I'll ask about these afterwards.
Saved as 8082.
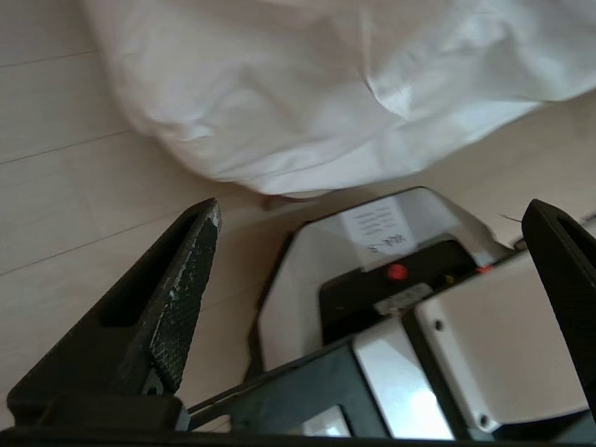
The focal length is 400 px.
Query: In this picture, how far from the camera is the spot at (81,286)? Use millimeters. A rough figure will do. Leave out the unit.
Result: 740
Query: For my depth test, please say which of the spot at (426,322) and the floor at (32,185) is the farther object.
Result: floor at (32,185)
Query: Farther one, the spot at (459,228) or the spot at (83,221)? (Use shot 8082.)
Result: spot at (83,221)
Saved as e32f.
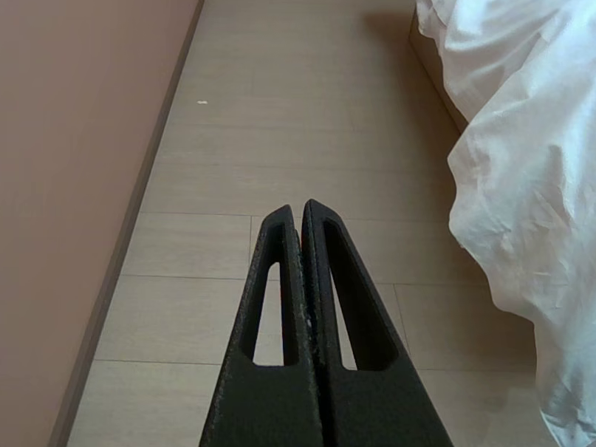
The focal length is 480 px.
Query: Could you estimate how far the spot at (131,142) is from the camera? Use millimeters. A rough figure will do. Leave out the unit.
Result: 1027
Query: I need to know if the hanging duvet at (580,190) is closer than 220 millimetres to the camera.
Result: no
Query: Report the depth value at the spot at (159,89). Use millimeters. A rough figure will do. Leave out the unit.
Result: 1271
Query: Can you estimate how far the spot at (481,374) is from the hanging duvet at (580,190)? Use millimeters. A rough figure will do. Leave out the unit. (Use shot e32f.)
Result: 472
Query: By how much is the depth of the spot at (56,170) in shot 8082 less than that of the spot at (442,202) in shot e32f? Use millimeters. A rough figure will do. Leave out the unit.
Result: 407
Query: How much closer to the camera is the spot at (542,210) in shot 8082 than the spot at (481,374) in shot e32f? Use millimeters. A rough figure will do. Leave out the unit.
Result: 735
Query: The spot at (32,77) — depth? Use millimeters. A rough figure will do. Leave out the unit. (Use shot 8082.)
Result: 825
